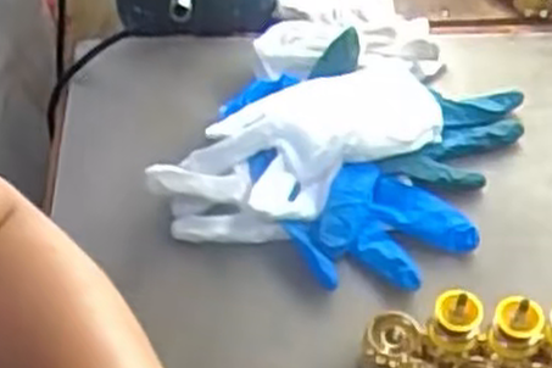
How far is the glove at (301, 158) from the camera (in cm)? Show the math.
Opposite edges: (170, 231), (432, 93)
Real size: about 18.8 cm
Apparent size = sqrt((432 - 170)^2 + (231 - 93)^2) = 296 px
Focal length: about 950 px
Distance from the camera = focal length * real size / apparent size = 950 * 18.8 / 296 = 60.3 cm
